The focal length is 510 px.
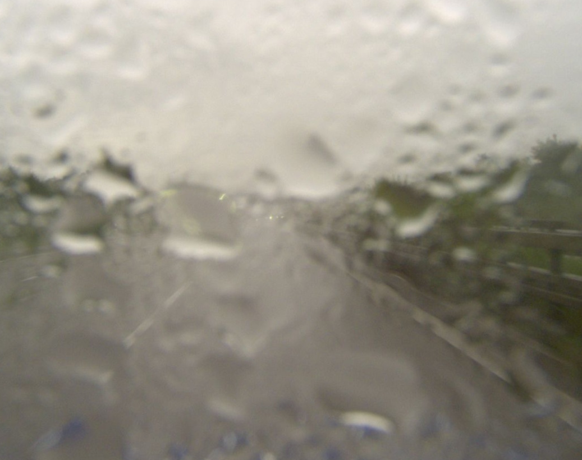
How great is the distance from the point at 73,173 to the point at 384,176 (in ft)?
152

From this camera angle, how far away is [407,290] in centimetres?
959

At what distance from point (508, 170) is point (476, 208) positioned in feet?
179

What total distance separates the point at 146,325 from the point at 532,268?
6668mm

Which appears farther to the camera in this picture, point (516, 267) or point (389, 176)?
point (389, 176)

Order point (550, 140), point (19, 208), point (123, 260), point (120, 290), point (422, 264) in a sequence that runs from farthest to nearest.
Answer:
point (550, 140), point (19, 208), point (123, 260), point (120, 290), point (422, 264)

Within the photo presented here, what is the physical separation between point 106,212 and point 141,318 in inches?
2111

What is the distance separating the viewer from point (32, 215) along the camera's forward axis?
39.4 meters

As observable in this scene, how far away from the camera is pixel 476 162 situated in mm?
73511

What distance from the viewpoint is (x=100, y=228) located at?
50920 mm

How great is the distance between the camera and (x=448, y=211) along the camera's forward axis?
13893 millimetres

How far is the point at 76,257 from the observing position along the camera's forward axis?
19.9m

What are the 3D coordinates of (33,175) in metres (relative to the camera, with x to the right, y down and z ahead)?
(-22.09, -4.62, 41.89)

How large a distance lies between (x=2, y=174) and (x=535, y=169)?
166 ft

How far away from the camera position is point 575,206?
43478 millimetres

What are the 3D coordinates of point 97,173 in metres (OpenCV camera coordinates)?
(-21.16, -6.17, 53.93)

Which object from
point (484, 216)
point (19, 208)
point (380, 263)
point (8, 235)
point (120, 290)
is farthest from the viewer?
point (19, 208)

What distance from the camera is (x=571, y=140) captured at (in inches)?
2005

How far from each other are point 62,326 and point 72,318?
584mm

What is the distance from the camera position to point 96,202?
59.6 m

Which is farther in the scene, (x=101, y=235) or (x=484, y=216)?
(x=101, y=235)

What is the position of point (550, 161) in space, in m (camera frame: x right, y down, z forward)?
(24.74, -6.63, 51.06)

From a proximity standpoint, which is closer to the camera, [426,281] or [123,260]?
[426,281]
